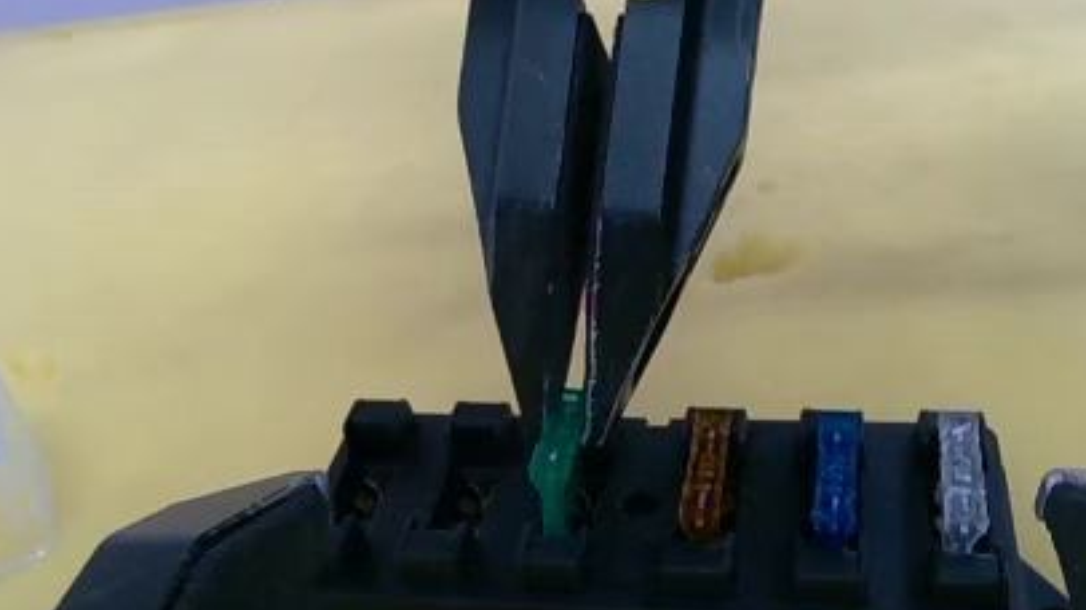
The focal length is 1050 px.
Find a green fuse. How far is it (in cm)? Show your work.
Location: (552, 464)
Opposite edges: (545, 532), (563, 392)
Size in the image = √((563 − 545)² + (532 − 392)²) = 141 px
Actual size ≈ 1.7 cm
Distance from the camera = focal length × actual size ÷ size in the image = 1050 × 1.7 ÷ 141 = 12.7 cm
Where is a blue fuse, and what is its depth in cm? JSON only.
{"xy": [838, 424], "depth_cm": 13.7}
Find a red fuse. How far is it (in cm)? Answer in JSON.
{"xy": [707, 501], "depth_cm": 12.8}
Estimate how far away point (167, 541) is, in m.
0.08
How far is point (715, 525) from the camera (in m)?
0.13
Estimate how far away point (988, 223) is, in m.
0.23
